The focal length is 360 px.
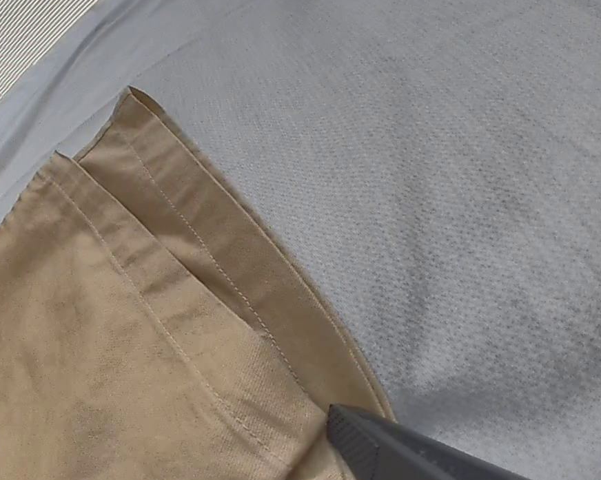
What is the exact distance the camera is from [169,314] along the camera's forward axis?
123 mm

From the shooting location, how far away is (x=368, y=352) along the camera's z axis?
95 millimetres

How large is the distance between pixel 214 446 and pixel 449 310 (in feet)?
0.23

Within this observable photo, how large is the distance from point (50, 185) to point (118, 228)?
8.3cm

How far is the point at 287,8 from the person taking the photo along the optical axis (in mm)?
198

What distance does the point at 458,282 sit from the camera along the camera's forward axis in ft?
0.31

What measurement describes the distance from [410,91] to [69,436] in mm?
181

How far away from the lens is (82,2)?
0.72m

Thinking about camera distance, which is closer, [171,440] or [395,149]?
[171,440]

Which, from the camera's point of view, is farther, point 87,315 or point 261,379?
point 87,315

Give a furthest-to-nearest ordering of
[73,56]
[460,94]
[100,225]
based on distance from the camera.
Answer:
[73,56] → [100,225] → [460,94]

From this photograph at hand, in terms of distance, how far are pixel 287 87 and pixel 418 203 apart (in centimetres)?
8.8

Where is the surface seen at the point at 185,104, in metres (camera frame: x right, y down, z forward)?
(-0.064, -0.081, 0.195)

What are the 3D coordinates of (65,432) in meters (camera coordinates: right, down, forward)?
(-0.083, 0.077, 0.105)

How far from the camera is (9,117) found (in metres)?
0.50

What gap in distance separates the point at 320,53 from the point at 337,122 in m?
0.05

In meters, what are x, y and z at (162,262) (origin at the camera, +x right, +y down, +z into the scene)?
(-0.055, 0.009, 0.136)

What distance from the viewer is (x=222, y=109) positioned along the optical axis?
175 mm

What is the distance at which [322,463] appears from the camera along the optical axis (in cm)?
8.5

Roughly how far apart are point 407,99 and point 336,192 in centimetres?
4.5

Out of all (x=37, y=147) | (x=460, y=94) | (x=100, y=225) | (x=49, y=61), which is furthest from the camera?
(x=49, y=61)

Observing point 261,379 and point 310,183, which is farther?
point 310,183

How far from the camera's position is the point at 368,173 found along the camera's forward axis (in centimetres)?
12.2
